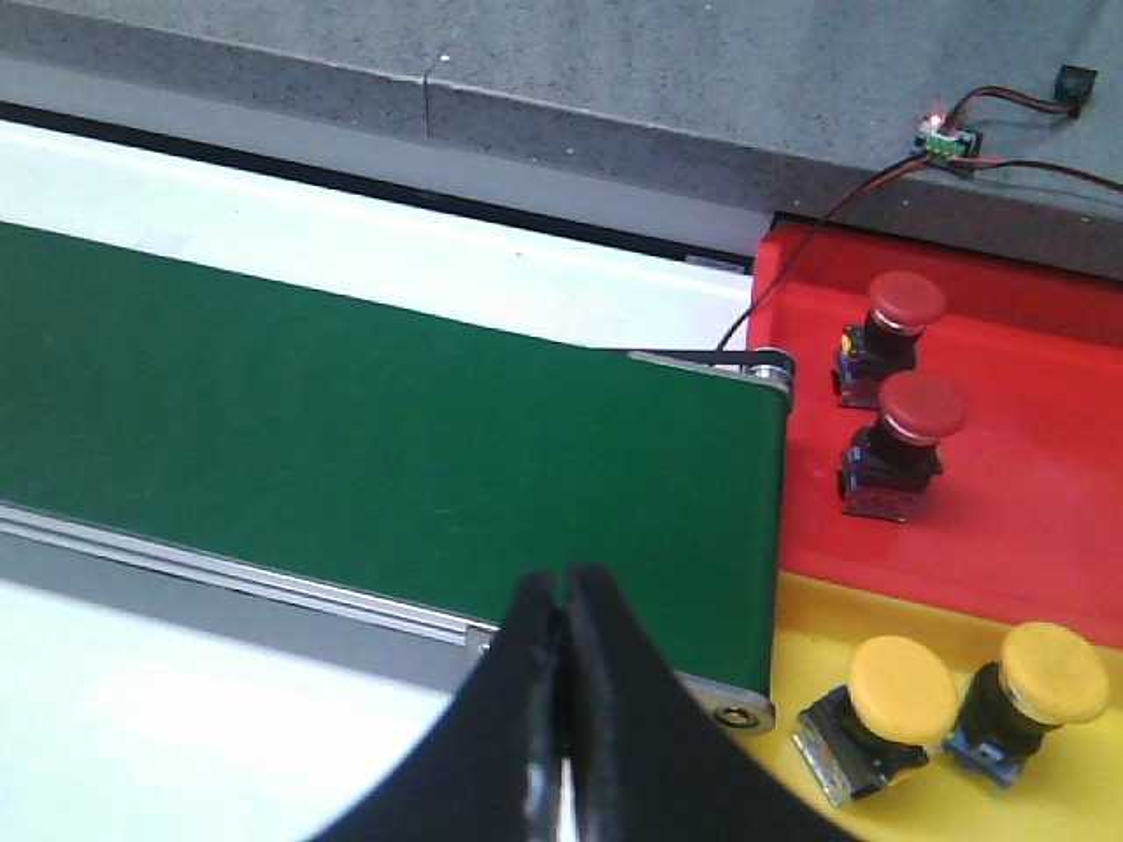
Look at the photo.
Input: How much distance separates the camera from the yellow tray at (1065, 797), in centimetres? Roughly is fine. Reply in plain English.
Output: Looking through the camera, the yellow tray at (1065, 797) is about 35 cm away.
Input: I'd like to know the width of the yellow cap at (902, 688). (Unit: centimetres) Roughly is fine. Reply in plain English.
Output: Edge to edge, the yellow cap at (902, 688) spans 4 cm.
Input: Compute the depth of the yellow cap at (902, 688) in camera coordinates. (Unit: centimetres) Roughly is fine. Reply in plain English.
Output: The distance between the lens and the yellow cap at (902, 688) is 30 cm.
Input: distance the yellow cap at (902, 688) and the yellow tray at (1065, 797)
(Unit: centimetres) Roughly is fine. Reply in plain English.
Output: The Euclidean distance from the yellow cap at (902, 688) to the yellow tray at (1065, 797) measures 12 cm.
